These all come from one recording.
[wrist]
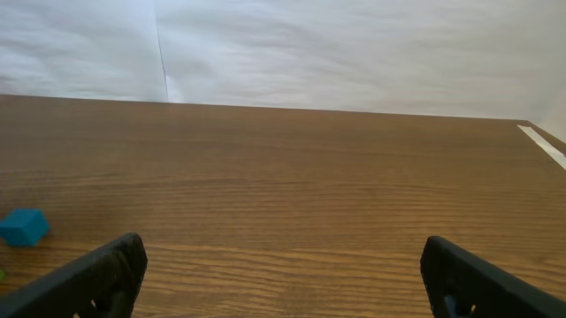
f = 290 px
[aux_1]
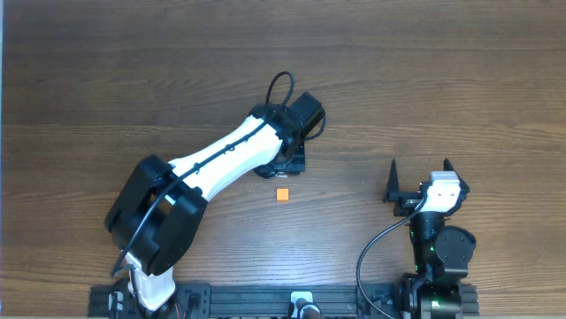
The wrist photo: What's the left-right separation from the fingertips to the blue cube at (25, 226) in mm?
Left: 261 mm.
